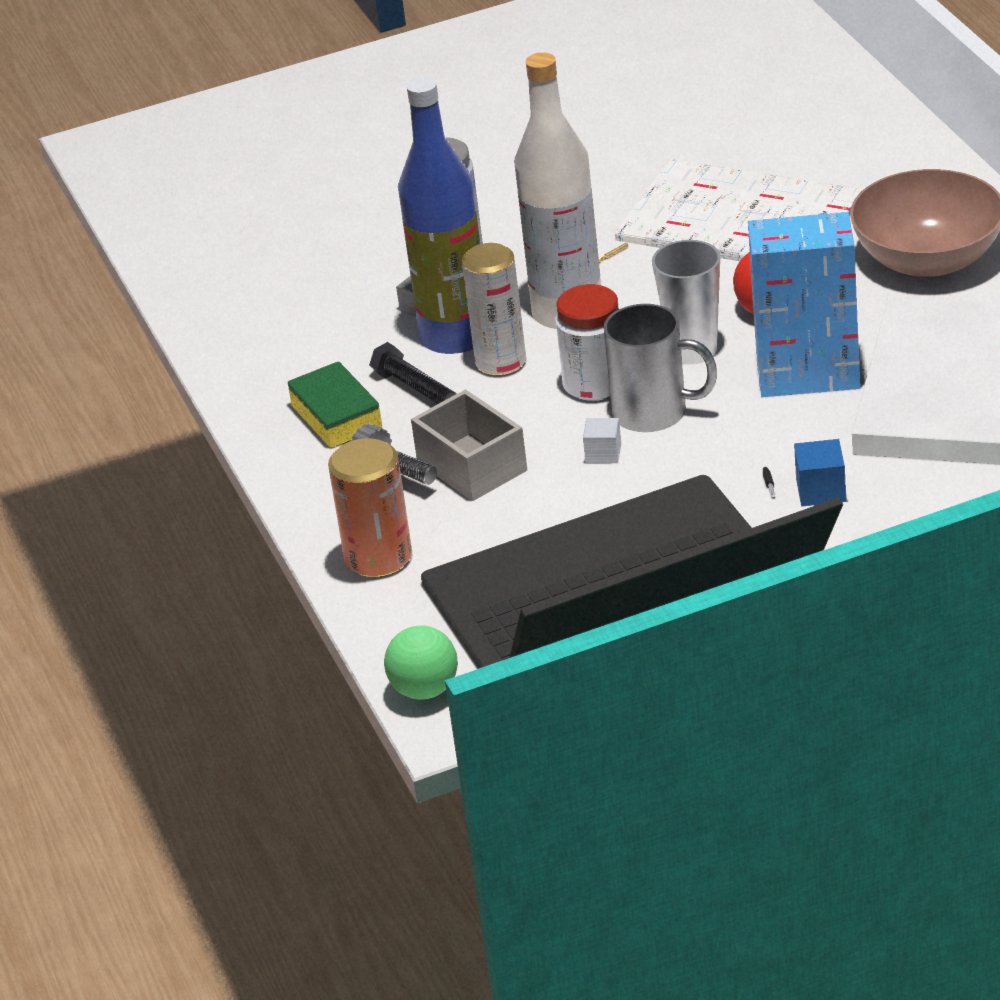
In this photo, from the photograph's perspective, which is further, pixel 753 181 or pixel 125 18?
pixel 125 18

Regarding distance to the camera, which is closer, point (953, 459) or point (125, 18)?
point (953, 459)

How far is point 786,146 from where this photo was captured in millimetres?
3557

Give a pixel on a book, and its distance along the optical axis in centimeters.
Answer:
[723,205], 345.7 centimeters

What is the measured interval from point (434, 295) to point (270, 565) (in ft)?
3.227

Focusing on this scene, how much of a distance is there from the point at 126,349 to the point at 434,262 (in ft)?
4.747

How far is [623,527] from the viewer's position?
3027mm

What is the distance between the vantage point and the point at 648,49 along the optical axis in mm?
3758

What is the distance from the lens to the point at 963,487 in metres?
3.042

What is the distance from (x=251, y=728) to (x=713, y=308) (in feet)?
3.280

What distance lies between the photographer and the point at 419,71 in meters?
3.773

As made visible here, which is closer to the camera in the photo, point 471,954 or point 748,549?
point 748,549

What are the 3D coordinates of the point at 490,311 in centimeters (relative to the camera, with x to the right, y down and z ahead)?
(-1.0, -19.0, 321.1)

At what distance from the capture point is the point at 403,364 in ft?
10.685

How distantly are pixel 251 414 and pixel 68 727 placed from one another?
0.841 meters

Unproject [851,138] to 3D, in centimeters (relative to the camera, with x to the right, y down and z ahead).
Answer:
(39.3, -40.5, 355.6)

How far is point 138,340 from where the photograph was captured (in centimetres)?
461.8

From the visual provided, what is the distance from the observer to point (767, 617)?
2.560 m

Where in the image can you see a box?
(804,304)
